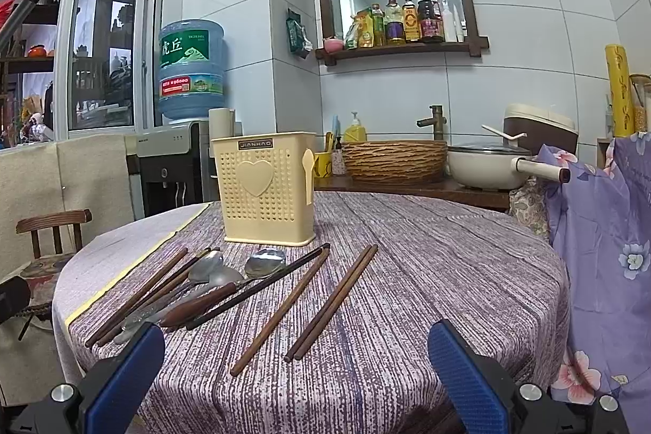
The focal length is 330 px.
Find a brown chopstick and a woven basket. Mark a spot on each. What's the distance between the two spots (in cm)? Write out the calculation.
Brown chopstick: pixel (296, 293), depth ≈ 30.5 cm
Woven basket: pixel (390, 161), depth ≈ 97.5 cm
Offset across the image ≈ 40.2 cm
Depth offset = 97.5 - 30.5 = 67.0 cm
Total distance = sqrt(offset across the image^2 + depth offset^2) = sqrt(40.2^2 + 67.0^2) = 78.1 cm
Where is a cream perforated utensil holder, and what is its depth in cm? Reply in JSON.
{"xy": [263, 185], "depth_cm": 44.8}
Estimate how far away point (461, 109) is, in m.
1.178
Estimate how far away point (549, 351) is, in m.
0.226
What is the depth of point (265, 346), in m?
0.226
